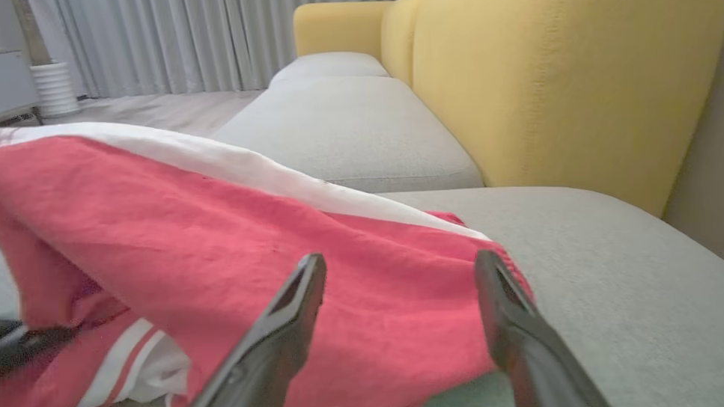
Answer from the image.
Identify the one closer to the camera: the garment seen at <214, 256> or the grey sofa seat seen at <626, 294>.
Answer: garment
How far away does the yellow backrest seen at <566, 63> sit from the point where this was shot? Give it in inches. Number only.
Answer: 20
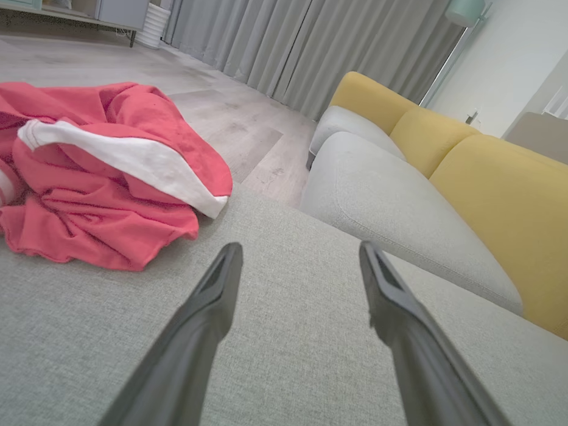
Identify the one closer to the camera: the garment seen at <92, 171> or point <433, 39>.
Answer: garment seen at <92, 171>
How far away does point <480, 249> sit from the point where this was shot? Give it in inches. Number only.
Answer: 32
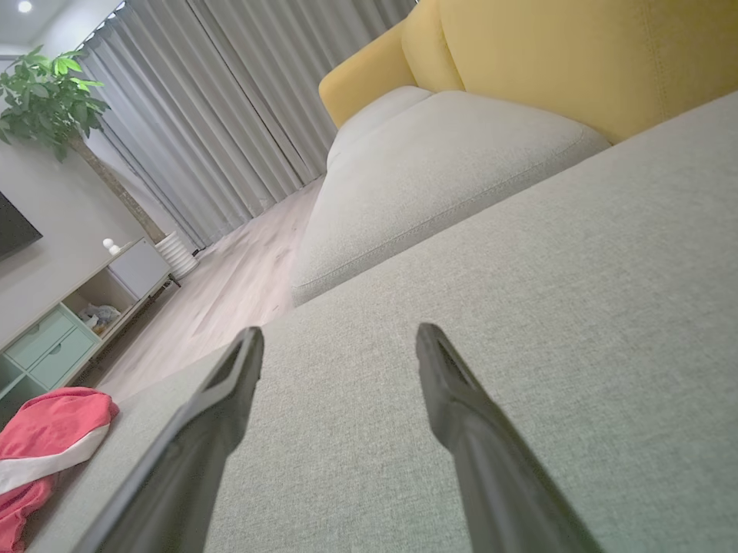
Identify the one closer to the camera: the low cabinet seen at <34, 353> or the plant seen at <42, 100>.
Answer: low cabinet
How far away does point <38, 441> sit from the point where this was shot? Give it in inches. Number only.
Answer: 16
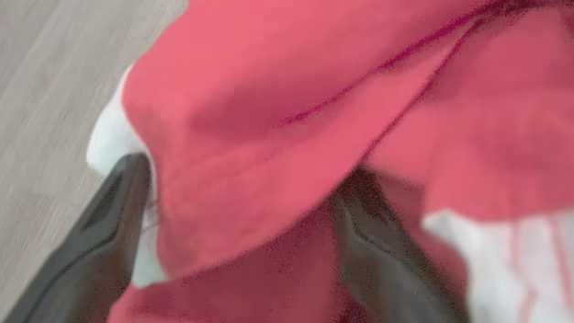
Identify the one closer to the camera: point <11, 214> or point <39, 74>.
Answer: point <11, 214>
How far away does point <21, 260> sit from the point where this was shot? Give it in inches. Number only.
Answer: 27
